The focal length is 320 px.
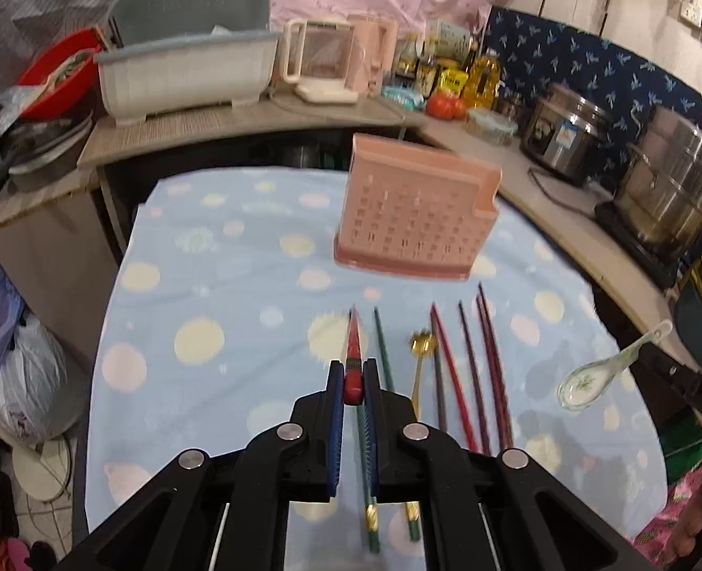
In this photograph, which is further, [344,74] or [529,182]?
[344,74]

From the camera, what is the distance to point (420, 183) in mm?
314

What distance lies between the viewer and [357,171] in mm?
312

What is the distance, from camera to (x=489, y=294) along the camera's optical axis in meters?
0.40

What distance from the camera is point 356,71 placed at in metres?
0.75

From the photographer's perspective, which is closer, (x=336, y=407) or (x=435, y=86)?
(x=336, y=407)

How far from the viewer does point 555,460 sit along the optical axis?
246 millimetres

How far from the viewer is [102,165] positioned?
453mm

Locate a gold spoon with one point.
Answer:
[420,351]

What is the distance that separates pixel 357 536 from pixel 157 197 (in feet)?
1.70

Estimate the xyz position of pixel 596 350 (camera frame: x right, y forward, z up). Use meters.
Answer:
(0.357, 0.363, -0.094)

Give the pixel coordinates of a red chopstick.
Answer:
[353,346]

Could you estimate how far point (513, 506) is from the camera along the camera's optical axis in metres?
0.05

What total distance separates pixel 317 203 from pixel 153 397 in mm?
355

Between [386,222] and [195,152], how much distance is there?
0.47m

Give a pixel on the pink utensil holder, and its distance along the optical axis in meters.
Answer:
(418, 218), 0.345 meters

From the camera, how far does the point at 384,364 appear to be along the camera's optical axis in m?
0.31

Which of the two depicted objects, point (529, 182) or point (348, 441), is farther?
point (529, 182)

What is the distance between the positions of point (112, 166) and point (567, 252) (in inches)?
36.81

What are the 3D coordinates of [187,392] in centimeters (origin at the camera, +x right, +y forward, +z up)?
(-14.3, 24.6, -9.4)
